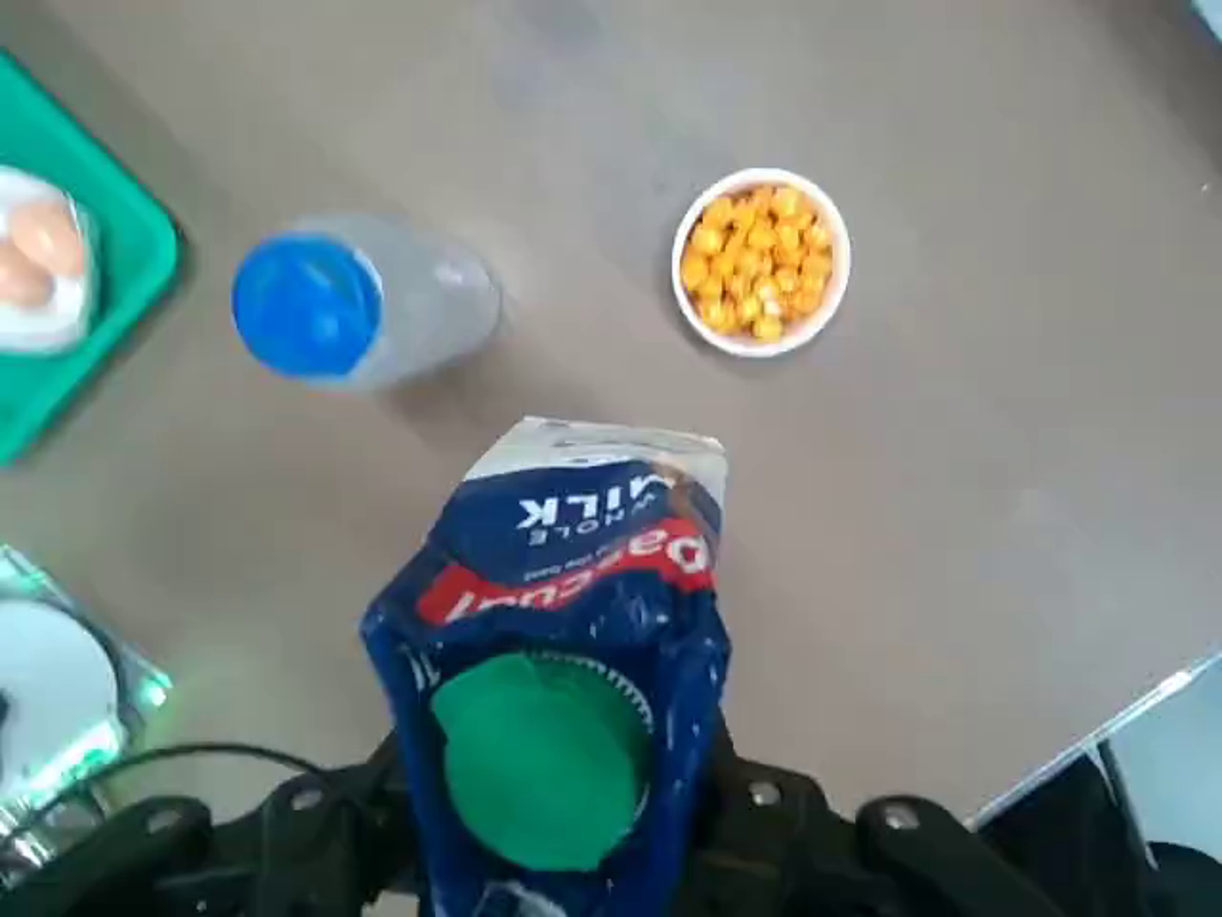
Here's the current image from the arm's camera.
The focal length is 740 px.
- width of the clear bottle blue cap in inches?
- Maybe 2.5 in.
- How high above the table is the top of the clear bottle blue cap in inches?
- Its top is 9.7 in up.
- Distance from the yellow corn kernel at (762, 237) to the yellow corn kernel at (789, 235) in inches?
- That's roughly 0.7 in.
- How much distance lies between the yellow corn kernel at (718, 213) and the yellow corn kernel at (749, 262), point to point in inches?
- Looks like 1.5 in.
